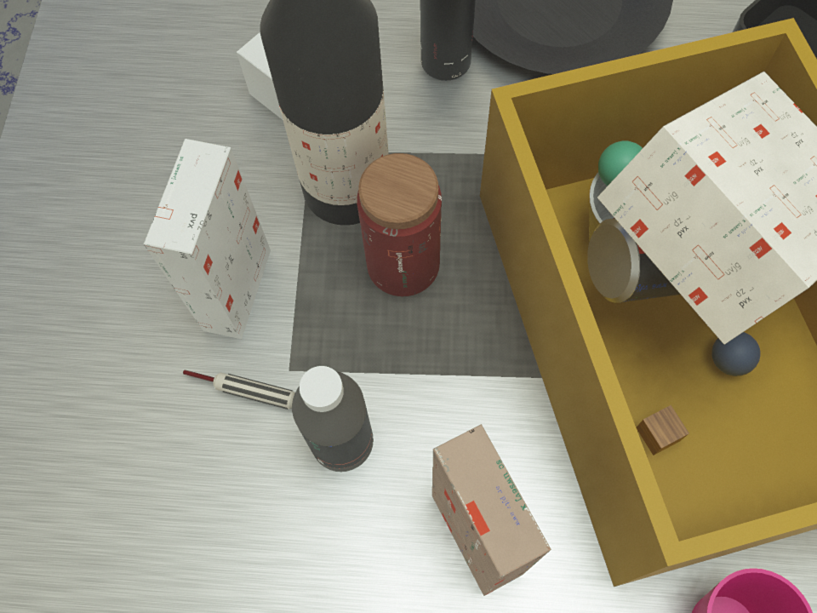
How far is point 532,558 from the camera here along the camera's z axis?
1.745 feet

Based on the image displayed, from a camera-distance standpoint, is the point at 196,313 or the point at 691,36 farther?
the point at 691,36

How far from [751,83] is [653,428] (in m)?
0.284

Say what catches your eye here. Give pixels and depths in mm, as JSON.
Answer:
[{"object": "block", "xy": [662, 430], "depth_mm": 711}, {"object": "screwdriver", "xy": [248, 389], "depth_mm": 748}]

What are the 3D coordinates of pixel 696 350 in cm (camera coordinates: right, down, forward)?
(26.0, 4.0, 76.6)

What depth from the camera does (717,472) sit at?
0.724 meters

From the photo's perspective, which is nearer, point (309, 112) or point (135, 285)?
point (309, 112)

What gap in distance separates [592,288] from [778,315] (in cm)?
17.0

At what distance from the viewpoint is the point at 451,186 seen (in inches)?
33.10

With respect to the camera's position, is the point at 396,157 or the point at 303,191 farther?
the point at 303,191

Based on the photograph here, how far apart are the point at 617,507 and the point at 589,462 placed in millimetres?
56

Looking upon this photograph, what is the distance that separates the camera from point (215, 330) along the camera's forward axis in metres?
0.777

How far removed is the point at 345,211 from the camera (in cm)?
80.1

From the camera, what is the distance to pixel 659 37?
2.969 feet

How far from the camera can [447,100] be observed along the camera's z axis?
88.0cm

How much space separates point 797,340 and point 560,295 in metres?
0.280

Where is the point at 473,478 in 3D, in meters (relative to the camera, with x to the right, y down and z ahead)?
(0.042, 0.112, 0.552)

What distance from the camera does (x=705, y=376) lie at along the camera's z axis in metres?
0.757
